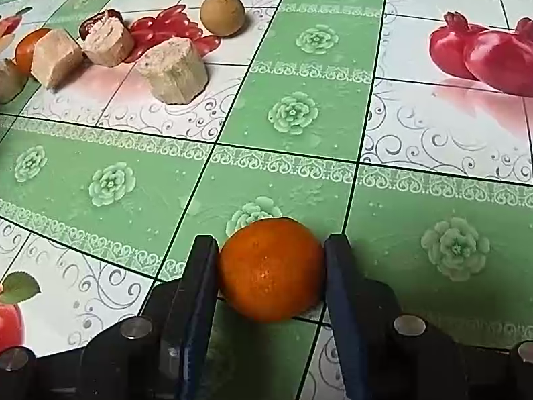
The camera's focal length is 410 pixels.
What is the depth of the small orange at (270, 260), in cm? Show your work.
Real size ≈ 2.9 cm
Endpoints: (265, 218), (278, 320)
Size in the image = √((278 - 265)² + (320 - 218)²) = 103 px
Distance = focal length · real size / size in the image = 410 · 2.9 / 103 = 11.5 cm
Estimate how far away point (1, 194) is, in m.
0.178
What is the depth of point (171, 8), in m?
0.249
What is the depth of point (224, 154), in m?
0.166
